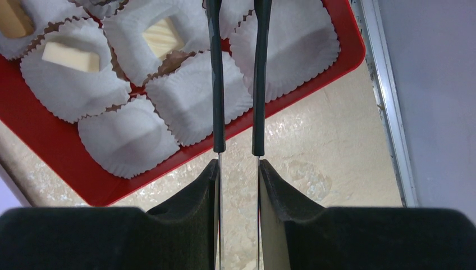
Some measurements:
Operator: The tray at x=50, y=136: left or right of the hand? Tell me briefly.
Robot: Confirmed: left.
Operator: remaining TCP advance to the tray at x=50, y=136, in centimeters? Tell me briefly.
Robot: 4.6 centimetres forward.
